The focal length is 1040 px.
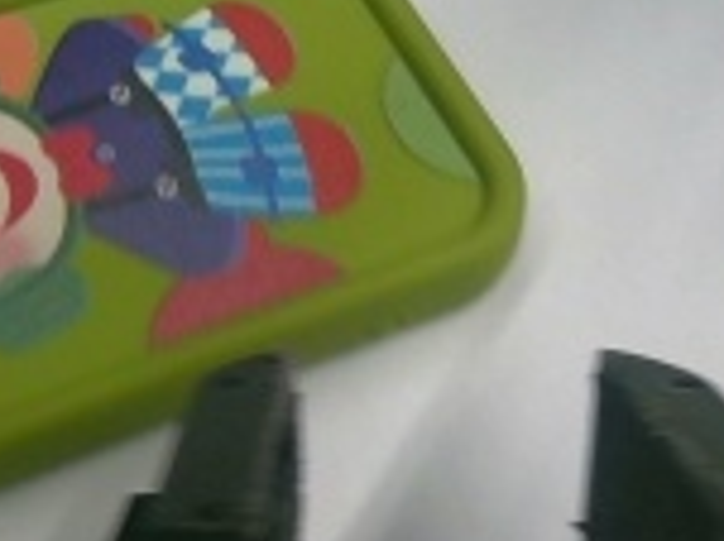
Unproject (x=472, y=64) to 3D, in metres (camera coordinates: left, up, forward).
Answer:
(-0.018, 0.034, 0.177)

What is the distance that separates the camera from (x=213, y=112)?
15.3cm

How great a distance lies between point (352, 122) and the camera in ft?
0.506

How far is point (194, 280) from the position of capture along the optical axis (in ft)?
0.451

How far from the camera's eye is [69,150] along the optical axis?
14.7 centimetres

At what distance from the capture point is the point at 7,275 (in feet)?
0.445

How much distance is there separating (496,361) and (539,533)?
2.6 cm

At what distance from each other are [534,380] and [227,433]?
7.1 cm

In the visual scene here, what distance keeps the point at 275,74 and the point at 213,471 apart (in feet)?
0.296

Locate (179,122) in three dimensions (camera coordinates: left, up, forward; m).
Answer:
(0.026, 0.021, 0.152)

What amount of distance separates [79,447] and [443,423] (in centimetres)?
4.8

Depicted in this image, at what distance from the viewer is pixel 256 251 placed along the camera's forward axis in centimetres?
14.1

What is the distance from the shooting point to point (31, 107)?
15.1 cm

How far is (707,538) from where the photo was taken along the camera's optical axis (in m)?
0.074

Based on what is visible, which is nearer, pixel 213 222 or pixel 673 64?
pixel 213 222

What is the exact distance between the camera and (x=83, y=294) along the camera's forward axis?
0.135m

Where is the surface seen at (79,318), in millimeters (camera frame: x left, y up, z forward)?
(36, -6, 133)

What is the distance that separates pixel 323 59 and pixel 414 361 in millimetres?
48

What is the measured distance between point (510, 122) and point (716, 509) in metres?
0.106

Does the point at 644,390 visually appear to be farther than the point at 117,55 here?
No

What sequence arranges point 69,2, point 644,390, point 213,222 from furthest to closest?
point 69,2 > point 213,222 > point 644,390

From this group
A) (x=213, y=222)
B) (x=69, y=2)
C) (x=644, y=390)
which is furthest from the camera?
(x=69, y=2)

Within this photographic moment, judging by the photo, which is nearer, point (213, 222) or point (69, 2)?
point (213, 222)
